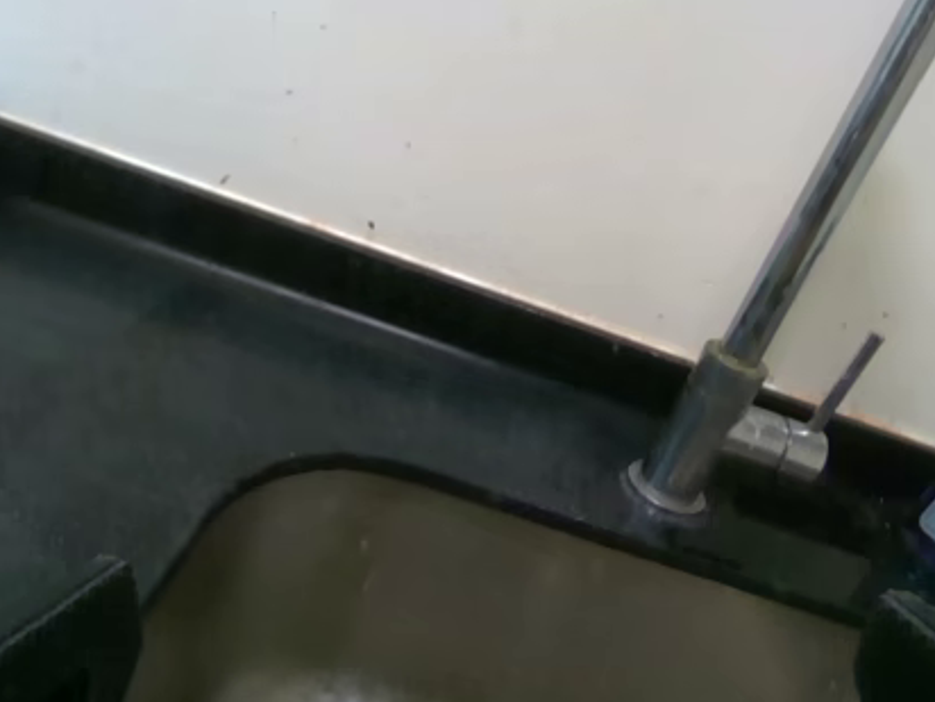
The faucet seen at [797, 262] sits 32.2 centimeters from the gripper's fingertips.
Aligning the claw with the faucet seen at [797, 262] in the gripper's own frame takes 14.4 centimeters to the right and 5.8 centimeters down.
